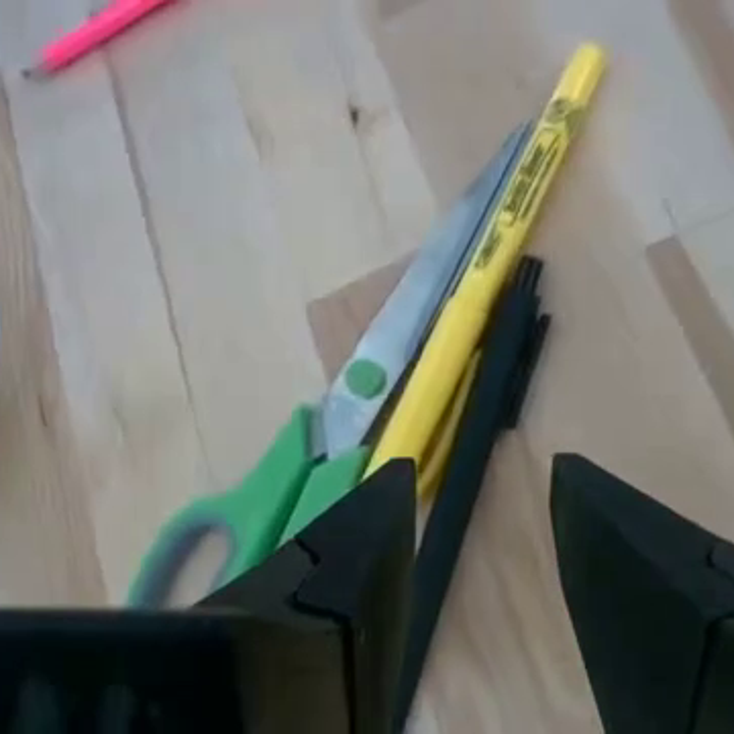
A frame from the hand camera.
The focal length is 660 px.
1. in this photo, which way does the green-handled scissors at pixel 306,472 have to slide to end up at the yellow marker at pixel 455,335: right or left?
right
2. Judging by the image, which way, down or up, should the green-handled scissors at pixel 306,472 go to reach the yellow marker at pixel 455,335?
up
